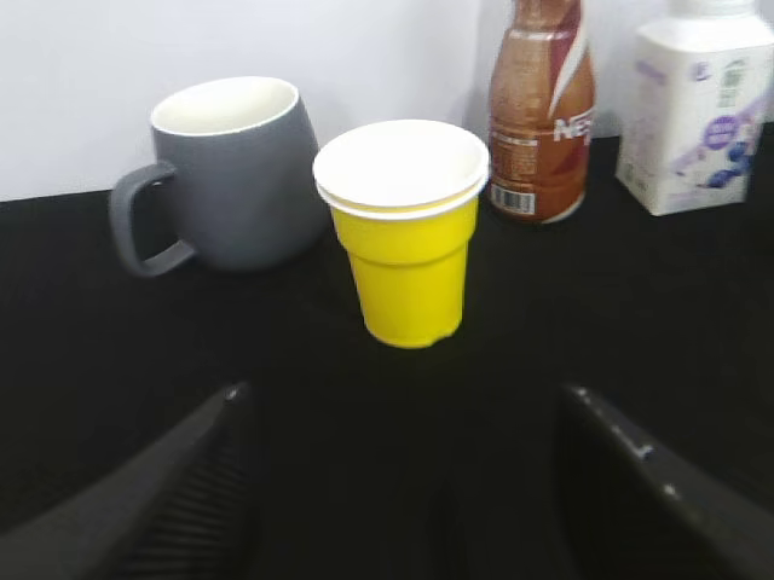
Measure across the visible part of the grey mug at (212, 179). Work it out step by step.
Actual span ≈ 10.7 cm
Edges: (200, 84), (225, 270)
Span in the image = √((225 − 200)² + (270 − 84)²) = 188 px
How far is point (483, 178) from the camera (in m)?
0.23
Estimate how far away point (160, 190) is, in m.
0.30
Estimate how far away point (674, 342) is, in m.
0.26
